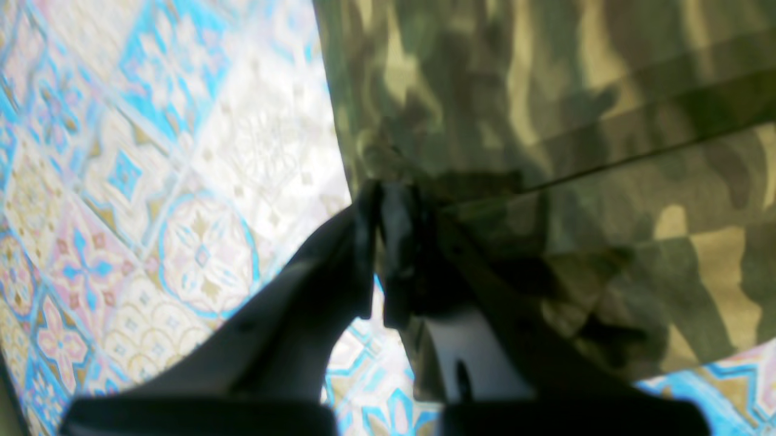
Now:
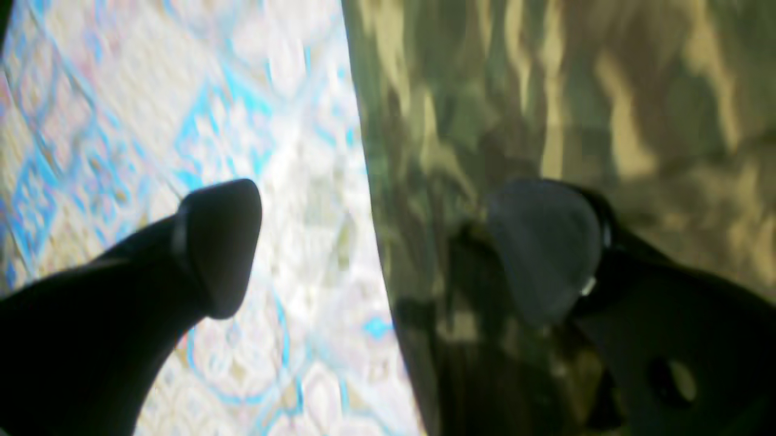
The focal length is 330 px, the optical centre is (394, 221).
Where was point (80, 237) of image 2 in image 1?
[38, 168]
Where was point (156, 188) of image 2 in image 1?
[105, 113]
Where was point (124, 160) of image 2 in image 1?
[71, 87]
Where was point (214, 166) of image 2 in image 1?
[165, 88]
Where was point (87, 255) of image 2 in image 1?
[46, 186]
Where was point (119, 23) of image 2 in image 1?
out of view
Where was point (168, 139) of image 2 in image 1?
[114, 60]
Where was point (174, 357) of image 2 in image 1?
[146, 278]
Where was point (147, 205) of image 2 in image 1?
[98, 132]
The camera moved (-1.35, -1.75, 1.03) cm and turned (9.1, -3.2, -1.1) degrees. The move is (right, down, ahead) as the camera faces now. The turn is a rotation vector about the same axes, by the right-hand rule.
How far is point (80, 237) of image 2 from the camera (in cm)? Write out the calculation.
Match in image 1: (38, 168)
Lens distortion: too large to triangulate
Estimated depth ≈ 28.3 cm
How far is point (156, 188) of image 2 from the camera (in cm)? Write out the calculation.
Match in image 1: (105, 113)
Lens distortion: small
Corrected for the turn = (105, 113) rotated by (-9.1, 3.2, 1.1) degrees = (147, 167)
Shift in y = 167 - 188 = -21 px
Pixels from centre = 167 - 221 = -54 px
Depth = (focal length × move down - pixels from centre × move ahead) / shift = (330 × (-1.75) - (-54) × 1.03) / (-21) = (-577.5 - (-55.62)) / (-21) = -521.88 / (-21) = 24.9 cm
